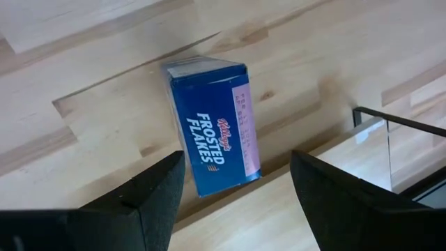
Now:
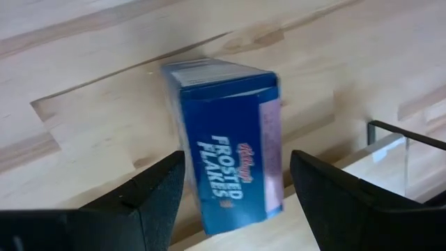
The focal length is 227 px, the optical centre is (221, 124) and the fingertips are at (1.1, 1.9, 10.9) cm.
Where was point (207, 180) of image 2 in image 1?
[196, 149]
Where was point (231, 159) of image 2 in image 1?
[213, 132]
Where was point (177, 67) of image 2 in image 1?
[173, 65]
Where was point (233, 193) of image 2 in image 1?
[216, 159]
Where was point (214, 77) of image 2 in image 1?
[199, 69]
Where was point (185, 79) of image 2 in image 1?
[176, 72]
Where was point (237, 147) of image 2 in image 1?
[217, 122]
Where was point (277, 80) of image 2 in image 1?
[246, 69]
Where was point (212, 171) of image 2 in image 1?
[199, 142]
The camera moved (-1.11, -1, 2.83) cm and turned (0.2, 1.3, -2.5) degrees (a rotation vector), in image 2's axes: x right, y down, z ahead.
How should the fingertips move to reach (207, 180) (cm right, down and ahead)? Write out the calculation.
Match in image 1: (196, 149)
Lens distortion: small
Corrected for the turn = (196, 149) rotated by (-0.2, -1.3, 2.5) degrees = (190, 149)
Parallax in y = 149 - 180 = -31 px
Pixels from centre = 149 - 124 = 25 px
Depth = (focal length * move down - pixels from centre * move ahead) / parallax = (227 * (-1) - 25 * 2.83) / (-31) = (-227 - 70.75) / (-31) = -297.75 / (-31) = 9.6 cm
Right of the camera = (x - centre x) * depth / focal length = (207 - 221) * 9.6 / 227 = -0.6 cm
Down from the camera = (y - centre y) * depth / focal length = (180 - 124) * 9.6 / 227 = 2.4 cm
From the fingertips = (right, down, depth) - fingertips = (-0.6, 2.4, 9.6) - (1.1, 1.9, 10.9) = (-1.7, 0.5, -1.3) cm
If I closed now, would that point be between the fingertips? yes
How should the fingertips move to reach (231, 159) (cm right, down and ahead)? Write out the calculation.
Match in image 1: (213, 132)
Lens distortion: small
Corrected for the turn = (213, 132) rotated by (-0.2, -1.3, 2.5) degrees = (207, 132)
Parallax in y = 132 - 159 = -27 px
Pixels from centre = 132 - 124 = 8 px
Depth = (focal length * move down - pixels from centre * move ahead) / parallax = (227 * (-1) - 8 * 2.83) / (-27) = (-227 - 22.64) / (-27) = -249.64 / (-27) = 9.2 cm
Right of the camera = (x - centre x) * depth / focal length = (231 - 221) * 9.2 / 227 = 0.4 cm
Down from the camera = (y - centre y) * depth / focal length = (159 - 124) * 9.2 / 227 = 1.4 cm
From the fingertips = (right, down, depth) - fingertips = (0.4, 1.4, 9.2) - (1.1, 1.9, 10.9) = (-0.7, -0.5, -1.7) cm
If I closed now, would that point be between the fingertips? yes
